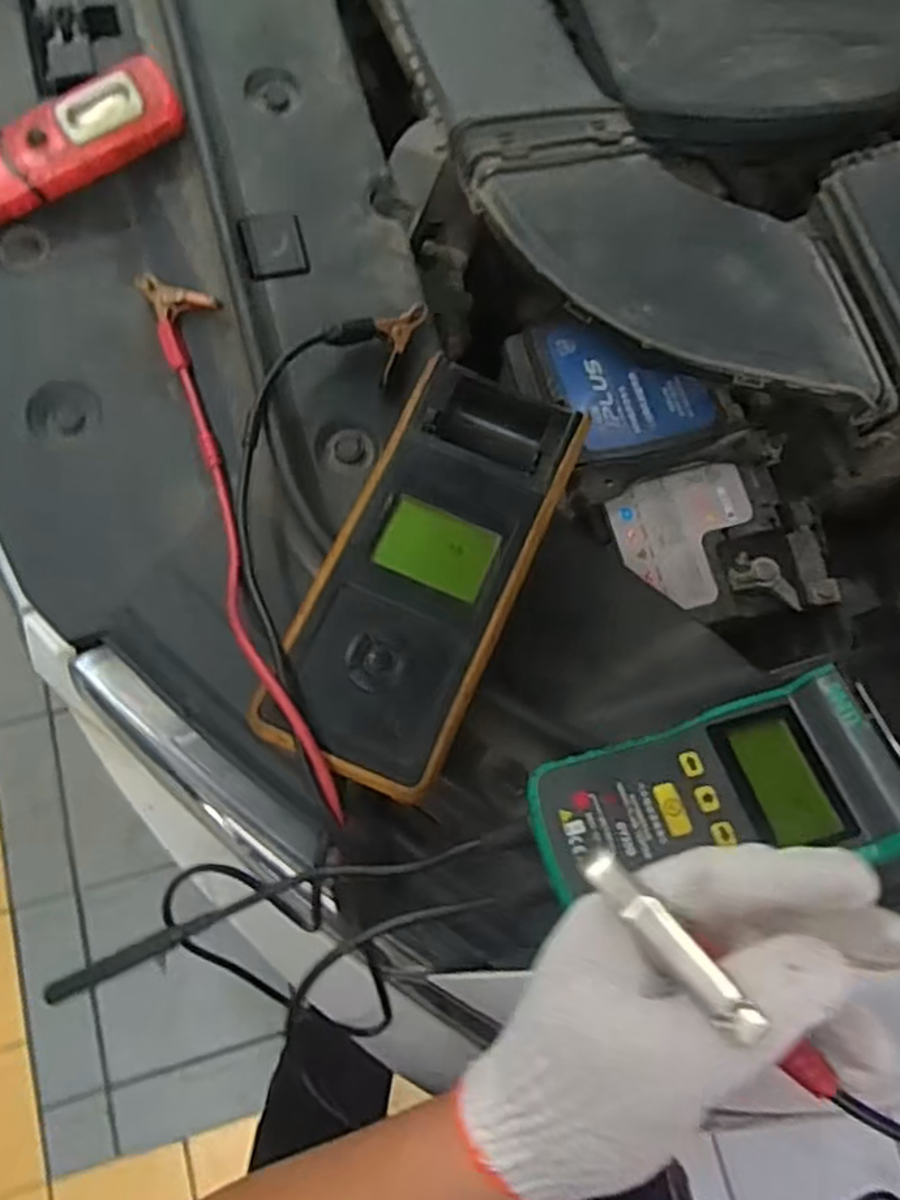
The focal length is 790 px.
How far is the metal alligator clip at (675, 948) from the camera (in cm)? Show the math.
Edges: (590, 856), (755, 1040)
Actual size ~ 7.5 cm
Size in pixels = sqrt((755 - 590)**2 + (1040 - 856)**2) = 247 px
Distance = focal length * actual size / size in pixels = 790 * 7.5 / 247 = 24.0 cm
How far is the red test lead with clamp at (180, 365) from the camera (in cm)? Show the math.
Edges: (193, 291), (335, 820)
Actual size ~ 31.8 cm
Size in pixels = sqrt((335 - 193)**2 + (820 - 291)**2) = 548 px
Distance = focal length * actual size / size in pixels = 790 * 31.8 / 548 = 45.8 cm
